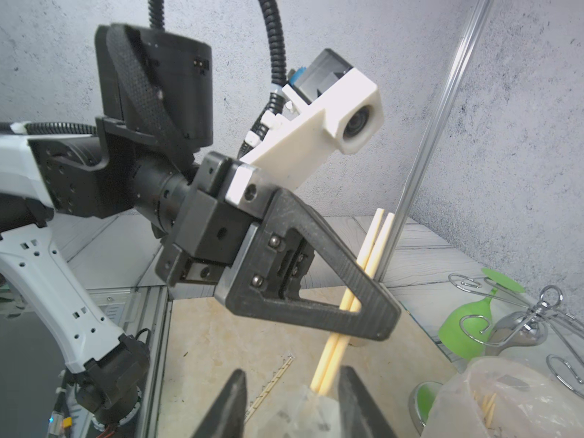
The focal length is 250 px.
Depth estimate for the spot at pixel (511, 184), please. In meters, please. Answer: 0.553 meters
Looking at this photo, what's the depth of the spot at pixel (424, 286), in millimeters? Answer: 747 millimeters
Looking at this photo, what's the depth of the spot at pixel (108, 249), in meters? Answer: 0.590 meters
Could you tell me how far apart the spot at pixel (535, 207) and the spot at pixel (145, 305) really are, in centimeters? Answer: 91.3 centimeters
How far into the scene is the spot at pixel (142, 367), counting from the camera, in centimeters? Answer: 38.2 centimeters
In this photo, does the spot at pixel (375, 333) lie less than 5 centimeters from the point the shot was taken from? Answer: nope
